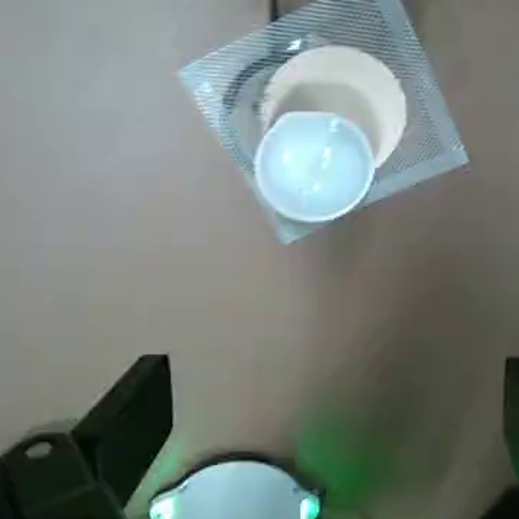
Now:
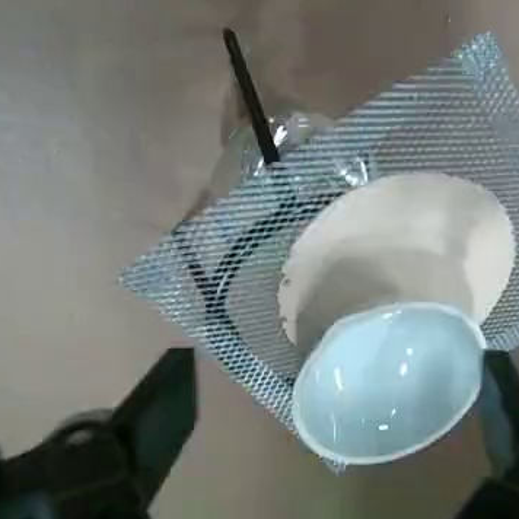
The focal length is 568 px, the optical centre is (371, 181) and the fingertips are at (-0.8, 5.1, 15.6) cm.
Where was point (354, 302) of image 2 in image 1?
[297, 109]
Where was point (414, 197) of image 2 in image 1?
[343, 61]
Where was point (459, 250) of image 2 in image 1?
[371, 105]
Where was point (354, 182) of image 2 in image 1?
[310, 46]
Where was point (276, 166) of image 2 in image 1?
[267, 28]
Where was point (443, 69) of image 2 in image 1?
out of view
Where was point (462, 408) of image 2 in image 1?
[356, 198]
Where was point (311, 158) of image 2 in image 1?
[286, 26]
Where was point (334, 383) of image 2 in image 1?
[281, 157]
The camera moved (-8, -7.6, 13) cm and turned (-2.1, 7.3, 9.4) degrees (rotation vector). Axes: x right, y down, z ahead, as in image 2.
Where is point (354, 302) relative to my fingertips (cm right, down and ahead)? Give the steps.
Same point in image 1: (297, 109)
Lens distortion: small
With the camera's turn undone = (297, 109) rotated by (2.1, -7.3, -9.4) degrees = (208, 105)
Disparity in y = 105 - 302 = -197 px
Pixels from centre = 105 - 181 = -76 px
Depth = (focal length * move down - pixels from centre * move ahead) / disparity = (568 * (-7.6) - (-76) * 13) / (-197) = (-4316.8 - (-988)) / (-197) = -3328.8 / (-197) = 16.9 cm
Right of the camera = (x - centre x) * depth / focal length = (354 - 371) * 16.9 / 568 = -0.5 cm
Down from the camera = (y - centre y) * depth / focal length = (302 - 181) * 16.9 / 568 = 3.6 cm
Offset = (right, down, depth) - fingertips = (-0.5, 3.6, 16.9) - (-0.8, 5.1, 15.6) = (0.3, -1.5, 1.3) cm
Would the fingertips close on that exact spot? maybe
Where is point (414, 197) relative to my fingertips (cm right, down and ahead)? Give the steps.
Same point in image 1: (343, 61)
Lens distortion: small
With the camera's turn undone = (343, 61) rotated by (2.1, -7.3, -9.4) degrees = (248, 49)
Disparity in x = 248 - 414 = -166 px
Pixels from centre = 248 - 371 = -123 px
Depth = (focal length * move right - pixels from centre * move ahead) / disparity = (568 * (-8) - (-123) * 13) / (-166) = (-4544 - (-1599)) / (-166) = -2945 / (-166) = 17.7 cm
Right of the camera = (x - centre x) * depth / focal length = (414 - 371) * 17.7 / 568 = 1.3 cm
Down from the camera = (y - centre y) * depth / focal length = (197 - 181) * 17.7 / 568 = 0.5 cm
Offset = (right, down, depth) - fingertips = (1.3, 0.5, 17.7) - (-0.8, 5.1, 15.6) = (2.1, -4.6, 2.1) cm
Would the fingertips close on that exact spot? no
